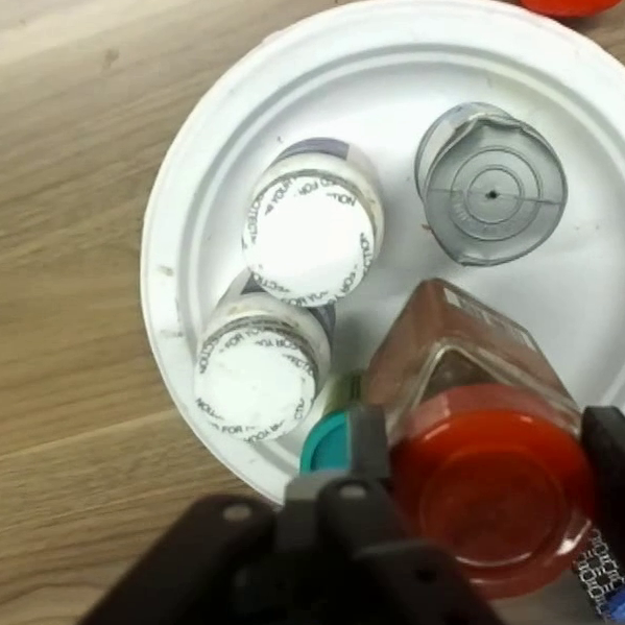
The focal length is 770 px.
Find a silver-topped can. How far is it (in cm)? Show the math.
Location: (490, 178)
Endpoints: (423, 203), (557, 158)
Apparent span = √((557 - 423)² + (203 - 158)²) = 141 px
Real span ≈ 4.3 cm
Depth = focal length · real span / apparent span = 770 · 4.3 / 141 = 23.5 cm
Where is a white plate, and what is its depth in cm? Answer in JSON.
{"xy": [356, 76], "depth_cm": 27.8}
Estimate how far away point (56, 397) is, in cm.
33.9
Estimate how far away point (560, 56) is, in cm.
26.4
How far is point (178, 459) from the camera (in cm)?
34.8
